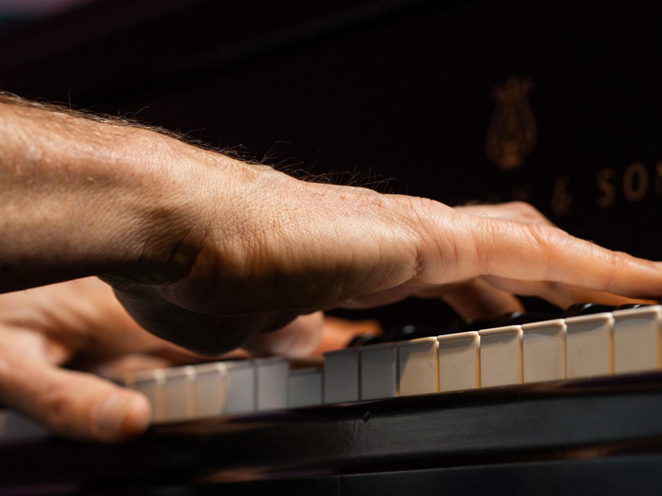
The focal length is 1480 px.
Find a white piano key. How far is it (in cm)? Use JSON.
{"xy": [637, 339], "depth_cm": 67.7}
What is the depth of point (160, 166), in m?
0.69
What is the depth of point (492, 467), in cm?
68.9
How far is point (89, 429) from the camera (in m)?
0.85
